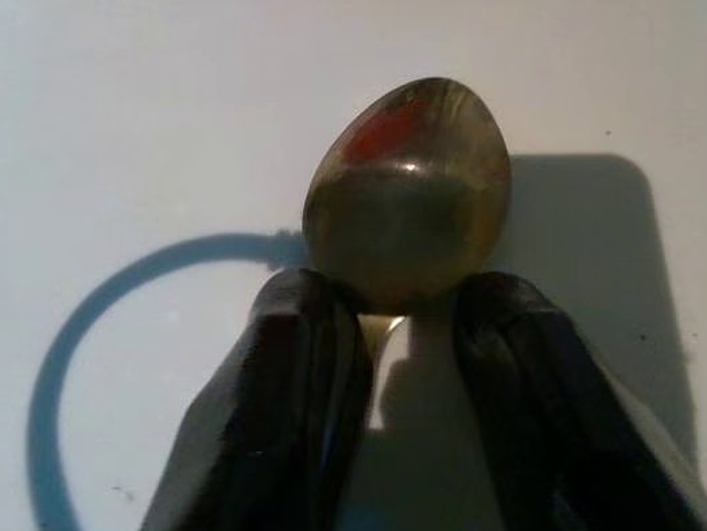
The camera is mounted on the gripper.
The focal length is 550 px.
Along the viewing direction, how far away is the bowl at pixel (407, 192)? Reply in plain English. It's 10.1 cm away.
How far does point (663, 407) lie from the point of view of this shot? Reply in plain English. Depth: 8.9 cm.
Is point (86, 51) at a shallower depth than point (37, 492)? No.
